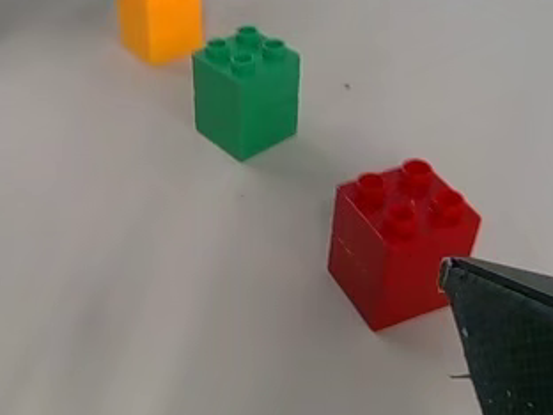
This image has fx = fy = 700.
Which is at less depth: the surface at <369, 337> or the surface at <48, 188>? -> The surface at <369, 337>.
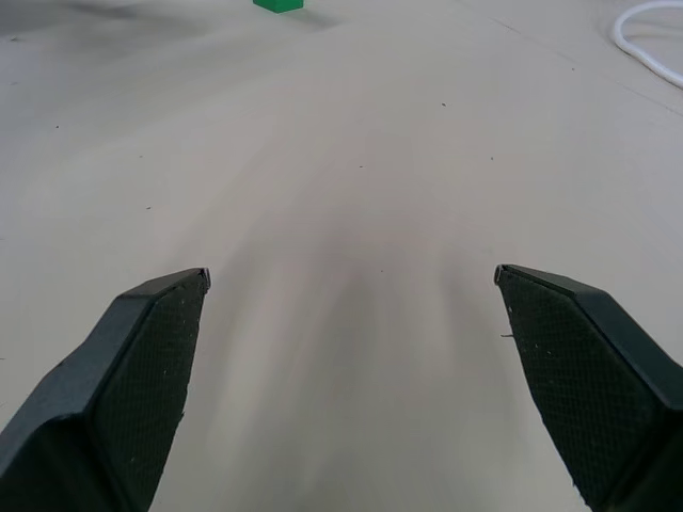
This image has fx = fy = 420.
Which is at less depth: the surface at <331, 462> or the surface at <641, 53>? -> The surface at <331, 462>.
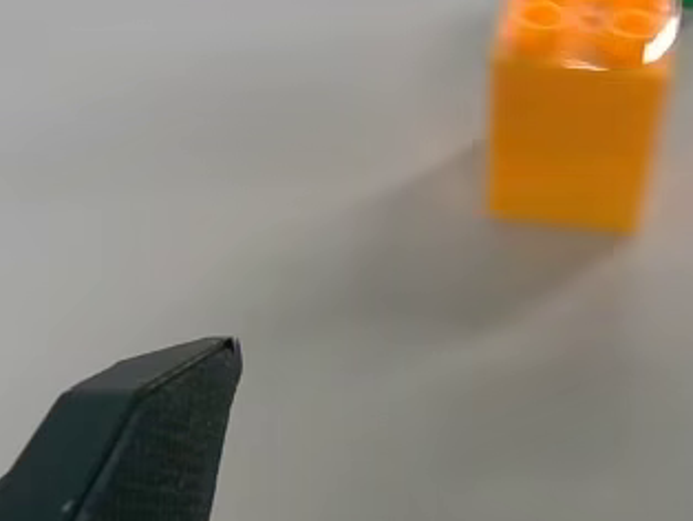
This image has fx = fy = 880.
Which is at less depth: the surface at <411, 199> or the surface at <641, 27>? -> The surface at <641, 27>.
